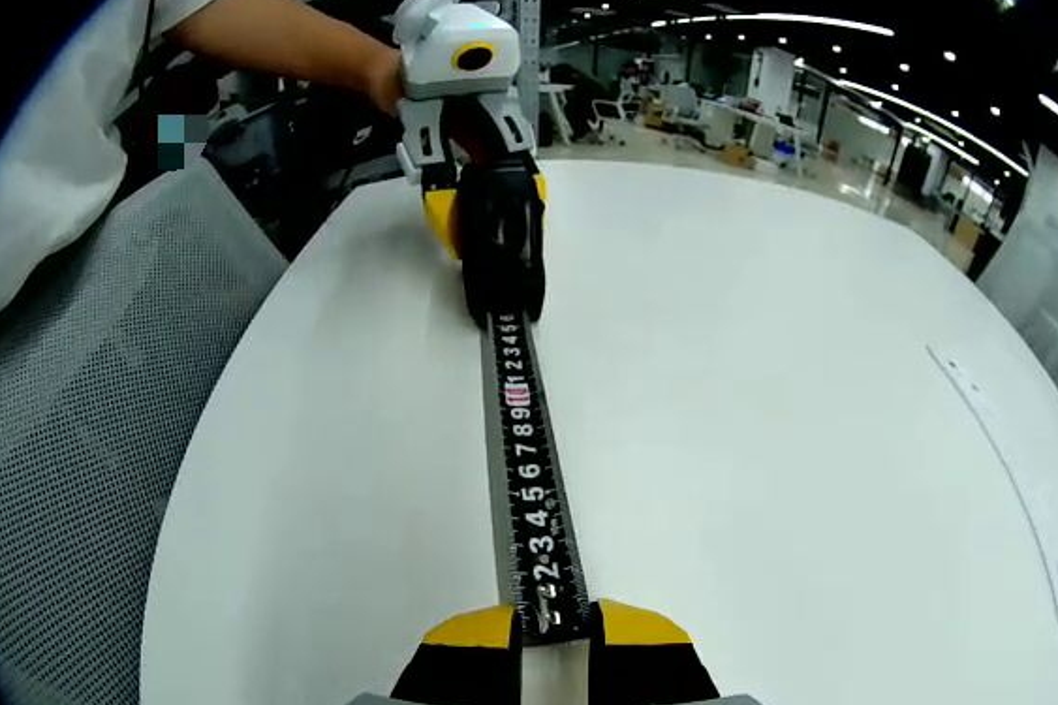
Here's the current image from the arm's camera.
the tape measure real width	1.0 inches
camera range to the tape measure	5.2 inches
